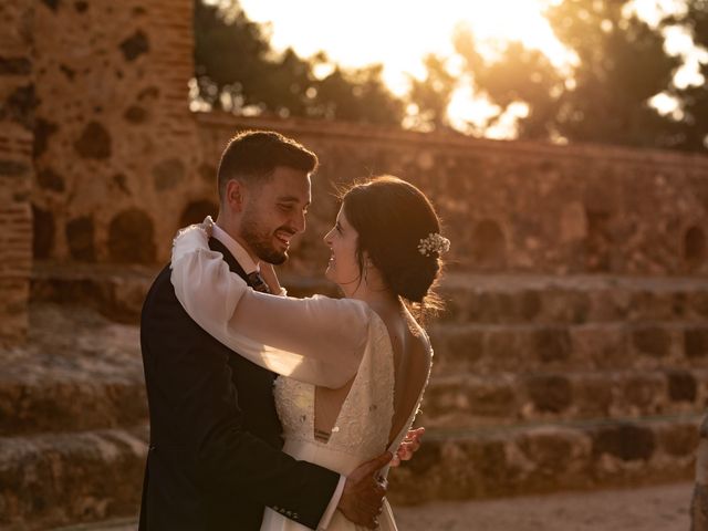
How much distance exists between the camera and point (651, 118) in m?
28.5

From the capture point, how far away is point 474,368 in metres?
9.17

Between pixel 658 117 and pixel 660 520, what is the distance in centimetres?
2255

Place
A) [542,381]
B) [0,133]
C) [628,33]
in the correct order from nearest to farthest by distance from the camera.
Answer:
[0,133], [542,381], [628,33]

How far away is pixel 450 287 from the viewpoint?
10.4 metres

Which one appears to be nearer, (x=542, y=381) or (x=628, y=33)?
(x=542, y=381)

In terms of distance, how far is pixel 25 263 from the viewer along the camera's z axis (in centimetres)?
744

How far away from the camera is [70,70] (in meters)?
10.2

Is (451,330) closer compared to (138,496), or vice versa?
(138,496)

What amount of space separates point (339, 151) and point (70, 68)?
296 centimetres

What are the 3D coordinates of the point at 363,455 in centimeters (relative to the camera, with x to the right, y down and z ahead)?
(2, 49, 287)

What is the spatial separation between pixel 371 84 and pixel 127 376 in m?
22.8

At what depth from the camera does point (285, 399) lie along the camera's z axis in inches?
114

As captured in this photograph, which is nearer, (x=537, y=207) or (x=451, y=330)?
(x=451, y=330)

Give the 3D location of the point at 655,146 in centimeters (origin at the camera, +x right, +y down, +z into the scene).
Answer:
(770, -304, 2841)

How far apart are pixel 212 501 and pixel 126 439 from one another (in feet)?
12.2

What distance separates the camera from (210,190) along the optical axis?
35.8 ft

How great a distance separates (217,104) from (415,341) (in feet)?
67.3

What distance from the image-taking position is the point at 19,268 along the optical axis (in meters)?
7.41

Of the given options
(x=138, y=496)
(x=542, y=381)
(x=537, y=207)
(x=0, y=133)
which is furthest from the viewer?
(x=537, y=207)

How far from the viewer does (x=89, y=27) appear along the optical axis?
10242 mm

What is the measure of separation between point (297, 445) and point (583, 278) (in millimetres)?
10698

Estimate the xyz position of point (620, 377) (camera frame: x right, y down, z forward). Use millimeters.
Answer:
(2217, 936, 9266)
